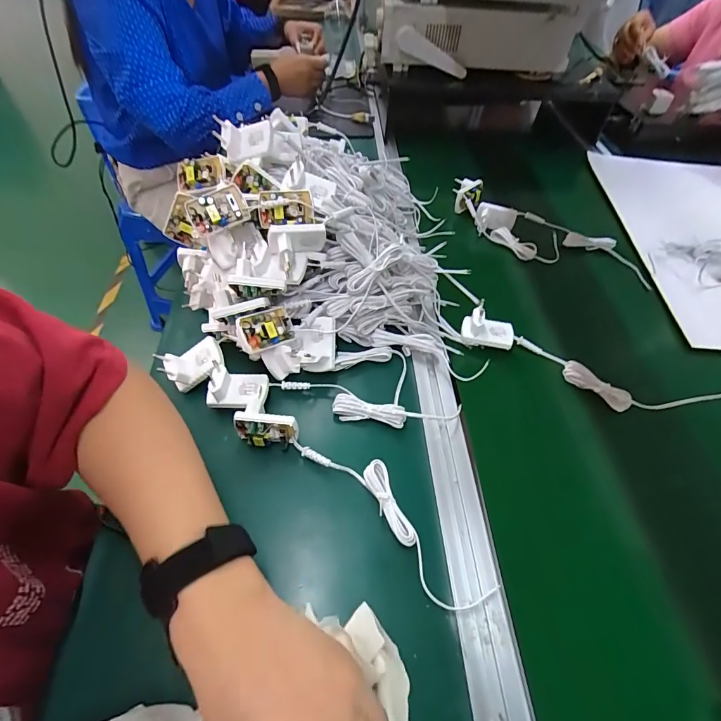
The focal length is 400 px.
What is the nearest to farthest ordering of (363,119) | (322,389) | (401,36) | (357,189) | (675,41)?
1. (322,389)
2. (357,189)
3. (401,36)
4. (363,119)
5. (675,41)

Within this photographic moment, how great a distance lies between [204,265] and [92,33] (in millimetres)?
728

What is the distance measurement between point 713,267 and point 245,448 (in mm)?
730

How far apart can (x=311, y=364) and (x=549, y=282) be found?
1.626ft

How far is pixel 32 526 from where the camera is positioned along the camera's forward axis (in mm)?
277

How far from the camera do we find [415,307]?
523 mm

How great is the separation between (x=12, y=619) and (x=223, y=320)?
28.0cm

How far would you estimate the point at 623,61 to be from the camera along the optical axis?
0.969 meters

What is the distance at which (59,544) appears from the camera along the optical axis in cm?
31.0

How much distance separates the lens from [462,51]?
780mm

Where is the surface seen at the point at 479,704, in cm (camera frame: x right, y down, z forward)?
(8.5, 24.6, 28.9)

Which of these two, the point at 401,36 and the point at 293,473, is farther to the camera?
the point at 401,36

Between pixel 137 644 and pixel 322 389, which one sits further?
pixel 322 389

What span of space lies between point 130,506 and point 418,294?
37.7 cm

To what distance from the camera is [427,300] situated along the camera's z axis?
521 millimetres

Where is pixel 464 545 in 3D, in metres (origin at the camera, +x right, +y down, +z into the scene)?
(0.091, 0.164, 0.357)

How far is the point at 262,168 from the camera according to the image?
45.7cm

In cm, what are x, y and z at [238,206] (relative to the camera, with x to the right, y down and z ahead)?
(-13.0, -16.4, 43.1)

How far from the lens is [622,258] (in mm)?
638

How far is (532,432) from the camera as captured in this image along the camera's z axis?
0.451 meters

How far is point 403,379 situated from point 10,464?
0.336 m

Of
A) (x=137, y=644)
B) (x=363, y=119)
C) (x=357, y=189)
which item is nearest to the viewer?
(x=137, y=644)

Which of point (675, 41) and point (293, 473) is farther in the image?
point (675, 41)
